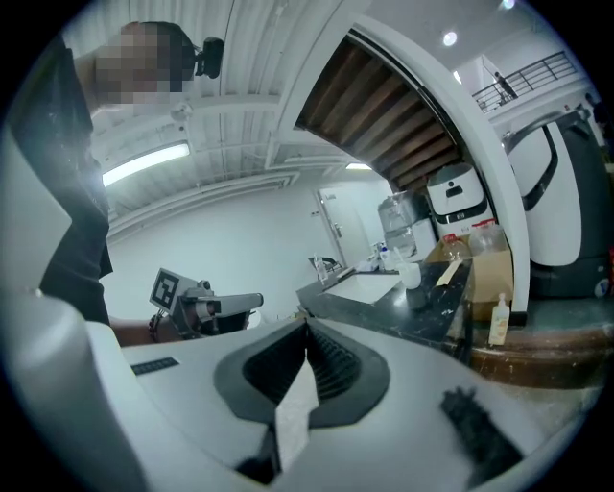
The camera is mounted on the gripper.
Input: For the surface at x=388, y=198 and the point seen at x=412, y=276, whose distance to the camera is larger?
Output: The surface at x=388, y=198
Input: From this vantage point, how far off is the surface at x=230, y=219?
Output: 7.9 ft
Input: In the actual world, the surface at x=268, y=187 is how far from the point seen at x=412, y=276?
Output: 9.2 ft
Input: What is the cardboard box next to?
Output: The cardboard box is next to the dark counter.
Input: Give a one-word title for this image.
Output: Workspace
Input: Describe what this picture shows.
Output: A fisheye view from a gripper shows a person with a blurred face holding a device on the left, a dark counter with various items, and black-and-white machines in a white room.
Input: depth from camera for the surface at x=212, y=150
Output: 4.7 ft
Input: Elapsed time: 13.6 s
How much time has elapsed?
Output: The elapsed time is 13.6 s.
